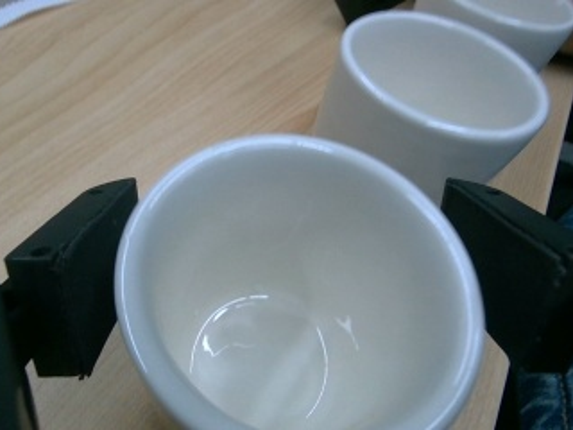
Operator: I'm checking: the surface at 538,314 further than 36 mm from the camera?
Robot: Yep.
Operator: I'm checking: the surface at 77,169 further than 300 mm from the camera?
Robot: Nope.
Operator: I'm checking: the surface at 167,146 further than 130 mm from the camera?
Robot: Yep.
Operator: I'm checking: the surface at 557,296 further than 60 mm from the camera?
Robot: Yep.
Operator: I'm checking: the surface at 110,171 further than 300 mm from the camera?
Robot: Nope.
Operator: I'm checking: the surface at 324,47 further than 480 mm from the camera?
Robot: Nope.
